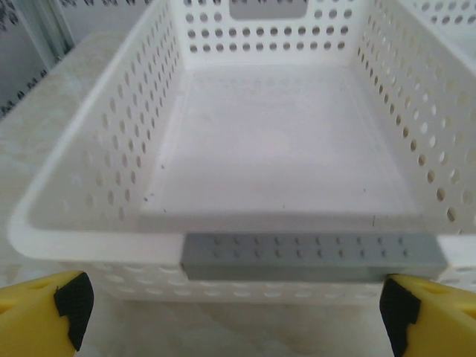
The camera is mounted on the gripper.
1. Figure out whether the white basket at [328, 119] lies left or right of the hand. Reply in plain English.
Pretty sure it's right.
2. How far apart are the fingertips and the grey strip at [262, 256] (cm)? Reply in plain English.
Roughly 1.4 cm.
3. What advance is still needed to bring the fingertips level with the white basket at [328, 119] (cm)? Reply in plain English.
Something like 18.9 cm.
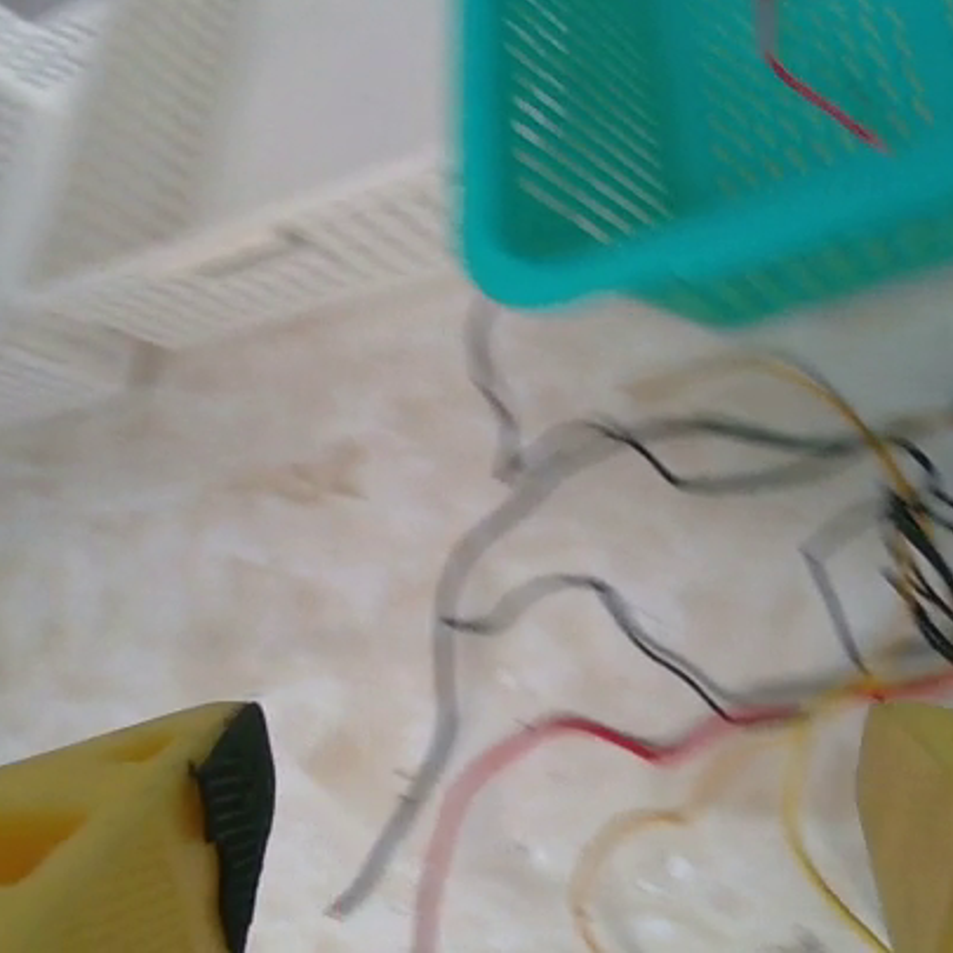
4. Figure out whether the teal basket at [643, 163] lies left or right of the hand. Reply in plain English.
Pretty sure it's right.
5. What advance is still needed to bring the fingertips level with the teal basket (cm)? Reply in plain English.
Something like 26.9 cm.
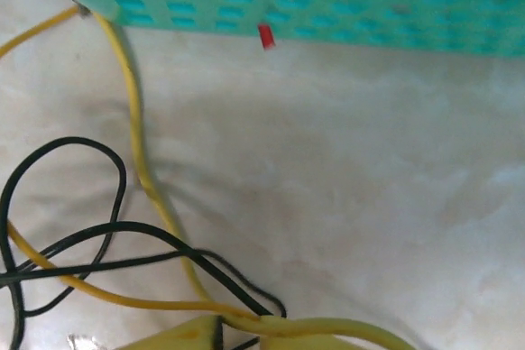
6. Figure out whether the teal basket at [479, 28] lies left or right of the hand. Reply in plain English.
Pretty sure it's right.
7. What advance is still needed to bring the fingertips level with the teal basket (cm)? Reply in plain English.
Something like 2.2 cm.
